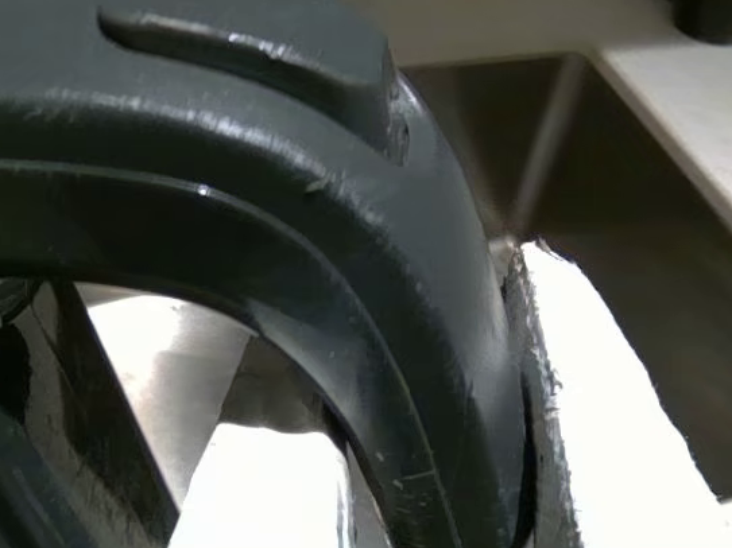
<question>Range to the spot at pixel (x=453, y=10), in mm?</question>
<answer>Along the camera's viewing axis, the spot at pixel (x=453, y=10) is 715 millimetres out.</answer>
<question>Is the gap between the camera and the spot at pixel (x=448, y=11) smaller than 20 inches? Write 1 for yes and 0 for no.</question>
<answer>0</answer>
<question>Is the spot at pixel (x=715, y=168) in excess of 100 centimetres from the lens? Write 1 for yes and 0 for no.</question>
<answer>0</answer>
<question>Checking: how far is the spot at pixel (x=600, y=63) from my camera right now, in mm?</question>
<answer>From the lens, the spot at pixel (x=600, y=63) is about 702 millimetres away.</answer>
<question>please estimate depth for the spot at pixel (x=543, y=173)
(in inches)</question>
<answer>The depth of the spot at pixel (x=543, y=173) is 31.2 inches.</answer>
